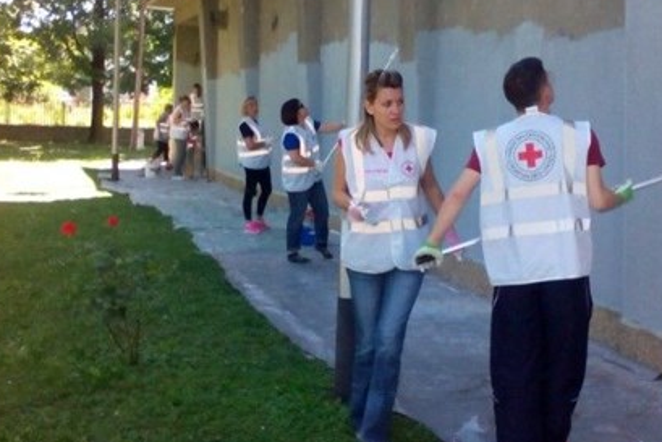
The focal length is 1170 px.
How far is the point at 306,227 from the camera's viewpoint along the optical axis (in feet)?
40.1

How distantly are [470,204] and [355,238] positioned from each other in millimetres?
4600

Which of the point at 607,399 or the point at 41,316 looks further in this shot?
the point at 41,316

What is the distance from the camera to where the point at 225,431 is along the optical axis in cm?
592

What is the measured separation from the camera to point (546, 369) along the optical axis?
16.6 ft

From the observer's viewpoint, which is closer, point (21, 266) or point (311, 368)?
point (311, 368)

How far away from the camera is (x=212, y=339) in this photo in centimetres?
797

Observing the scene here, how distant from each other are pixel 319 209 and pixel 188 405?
5.43 metres

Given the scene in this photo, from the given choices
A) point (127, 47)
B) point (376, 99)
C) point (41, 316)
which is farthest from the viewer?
point (127, 47)

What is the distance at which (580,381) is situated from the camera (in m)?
5.10

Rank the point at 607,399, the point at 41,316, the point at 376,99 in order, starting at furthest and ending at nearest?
the point at 41,316 > the point at 607,399 > the point at 376,99

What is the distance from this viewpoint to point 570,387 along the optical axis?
5075 millimetres

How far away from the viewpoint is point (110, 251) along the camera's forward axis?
747 centimetres

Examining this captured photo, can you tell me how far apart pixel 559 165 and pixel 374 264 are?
1040 mm

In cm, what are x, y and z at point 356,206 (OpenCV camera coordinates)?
(12, -7, 546)

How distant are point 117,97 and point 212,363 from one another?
53.8 ft

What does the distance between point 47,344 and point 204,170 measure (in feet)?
53.5

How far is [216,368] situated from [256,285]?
311 centimetres

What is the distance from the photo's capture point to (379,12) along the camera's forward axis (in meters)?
12.2

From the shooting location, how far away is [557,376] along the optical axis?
5.03 metres

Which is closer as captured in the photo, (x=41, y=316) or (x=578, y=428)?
(x=578, y=428)

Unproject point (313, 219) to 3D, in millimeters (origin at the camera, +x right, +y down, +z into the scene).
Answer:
(-181, -17, 11964)

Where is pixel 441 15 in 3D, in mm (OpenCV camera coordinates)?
(996, -1861, 10532)
